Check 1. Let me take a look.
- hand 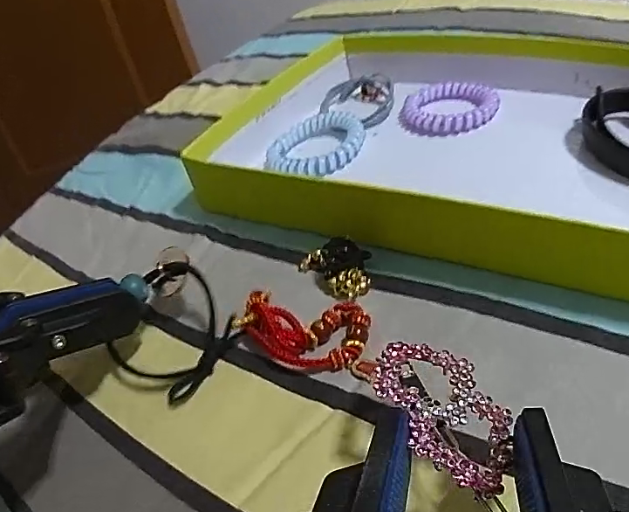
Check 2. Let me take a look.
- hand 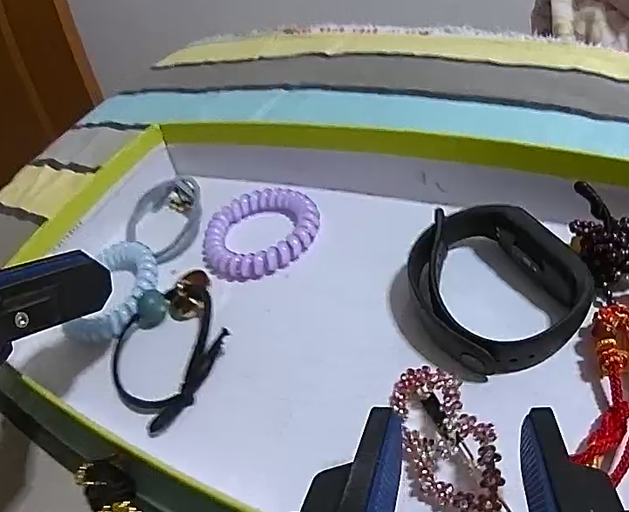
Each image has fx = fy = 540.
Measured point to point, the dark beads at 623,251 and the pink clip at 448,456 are 8.9 cm apart.
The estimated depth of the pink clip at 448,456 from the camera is 14.1 cm.
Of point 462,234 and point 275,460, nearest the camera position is point 275,460.
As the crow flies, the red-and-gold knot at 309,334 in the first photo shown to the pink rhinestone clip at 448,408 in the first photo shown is 7.3 cm.
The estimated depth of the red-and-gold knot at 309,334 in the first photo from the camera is 18.8 cm.
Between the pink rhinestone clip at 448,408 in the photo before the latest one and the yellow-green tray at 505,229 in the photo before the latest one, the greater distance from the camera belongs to the yellow-green tray.
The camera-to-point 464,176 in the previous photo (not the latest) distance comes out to 23.5 cm.
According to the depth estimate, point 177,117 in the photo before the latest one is 40.7 cm from the camera.
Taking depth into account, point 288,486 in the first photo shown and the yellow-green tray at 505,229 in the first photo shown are 10.8 cm apart.
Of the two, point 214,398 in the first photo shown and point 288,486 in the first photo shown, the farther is point 214,398 in the first photo shown.
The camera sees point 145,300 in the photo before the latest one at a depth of 21.3 cm.
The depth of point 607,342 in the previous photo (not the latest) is 15.1 cm.
